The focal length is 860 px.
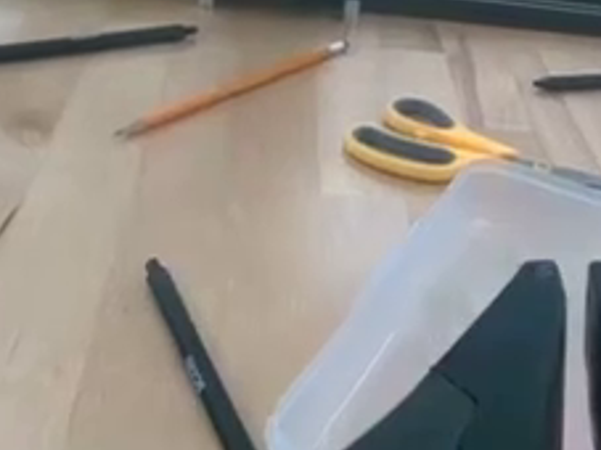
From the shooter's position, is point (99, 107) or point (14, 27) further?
point (14, 27)

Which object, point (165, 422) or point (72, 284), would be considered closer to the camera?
point (165, 422)

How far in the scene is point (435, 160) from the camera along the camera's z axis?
0.492m

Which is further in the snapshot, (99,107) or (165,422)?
(99,107)

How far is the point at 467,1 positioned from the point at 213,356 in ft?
1.344

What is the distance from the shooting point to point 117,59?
572mm

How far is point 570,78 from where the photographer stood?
0.594 meters

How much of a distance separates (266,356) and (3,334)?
0.103m

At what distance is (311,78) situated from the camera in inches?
22.55

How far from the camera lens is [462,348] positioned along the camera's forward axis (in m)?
0.078

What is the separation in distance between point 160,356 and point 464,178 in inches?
6.72

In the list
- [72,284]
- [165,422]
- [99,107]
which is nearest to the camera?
[165,422]

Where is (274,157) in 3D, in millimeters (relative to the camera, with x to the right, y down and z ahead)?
(-12, -38, 494)

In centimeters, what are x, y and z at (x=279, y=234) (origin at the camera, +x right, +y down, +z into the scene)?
(-0.8, 0.4, 44.0)

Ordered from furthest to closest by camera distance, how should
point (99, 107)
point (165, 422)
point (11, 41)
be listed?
point (11, 41) > point (99, 107) > point (165, 422)

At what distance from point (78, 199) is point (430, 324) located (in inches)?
7.29

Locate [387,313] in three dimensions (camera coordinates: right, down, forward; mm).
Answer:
(41, 40, 395)

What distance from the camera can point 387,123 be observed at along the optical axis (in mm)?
531

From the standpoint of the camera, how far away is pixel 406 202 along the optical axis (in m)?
0.470

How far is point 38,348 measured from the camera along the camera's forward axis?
0.372m

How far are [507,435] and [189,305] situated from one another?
13.34 inches

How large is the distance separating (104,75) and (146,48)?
4.5 centimetres

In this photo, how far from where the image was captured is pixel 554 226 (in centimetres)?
42.5
